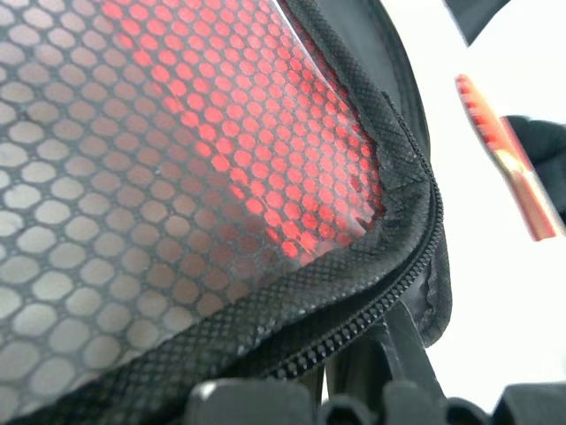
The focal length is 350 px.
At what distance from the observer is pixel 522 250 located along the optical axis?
0.335 meters

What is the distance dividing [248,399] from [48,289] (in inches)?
3.25

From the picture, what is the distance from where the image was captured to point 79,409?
3.50 inches

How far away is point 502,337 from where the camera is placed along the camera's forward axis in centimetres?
23.3

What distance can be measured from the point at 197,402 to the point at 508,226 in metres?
0.362

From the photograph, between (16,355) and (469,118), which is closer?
(16,355)

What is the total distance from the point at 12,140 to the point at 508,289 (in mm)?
326

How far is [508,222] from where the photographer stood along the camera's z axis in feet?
1.133

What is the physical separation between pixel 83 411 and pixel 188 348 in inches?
1.22

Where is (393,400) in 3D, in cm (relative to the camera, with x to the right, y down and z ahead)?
(2.4, 4.0, 7.5)

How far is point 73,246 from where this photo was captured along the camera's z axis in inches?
4.80

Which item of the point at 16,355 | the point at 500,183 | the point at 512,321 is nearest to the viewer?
the point at 16,355

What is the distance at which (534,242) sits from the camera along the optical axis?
370mm

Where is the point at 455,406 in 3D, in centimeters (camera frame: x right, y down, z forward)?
(3.8, 4.3, 7.7)

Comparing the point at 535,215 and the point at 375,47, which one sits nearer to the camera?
the point at 375,47

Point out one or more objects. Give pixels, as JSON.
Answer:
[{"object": "zipper teeth", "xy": [389, 297]}]

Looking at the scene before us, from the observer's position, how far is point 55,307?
0.112m

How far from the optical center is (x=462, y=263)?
0.760ft
